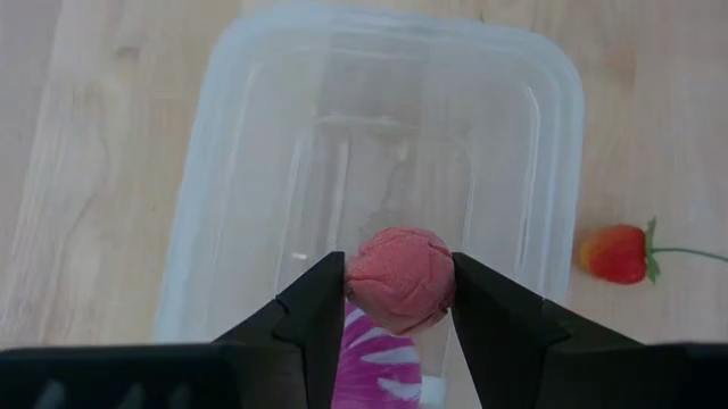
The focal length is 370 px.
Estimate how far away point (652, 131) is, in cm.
16.2
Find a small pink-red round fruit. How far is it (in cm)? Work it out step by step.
Location: (398, 278)
Edge pixels: (367, 241), (442, 316)
Span in the image = √((442 − 367)² + (316 − 241)²) = 106 px
Physical span ≈ 2.7 cm
Depth = focal length × physical span / span in the image = 370 × 2.7 / 106 = 9.4 cm
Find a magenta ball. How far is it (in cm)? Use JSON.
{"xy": [381, 369], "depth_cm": 11.5}
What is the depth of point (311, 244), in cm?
16.8
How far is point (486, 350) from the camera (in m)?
0.080
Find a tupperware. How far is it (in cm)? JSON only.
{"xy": [375, 160], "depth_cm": 16.9}
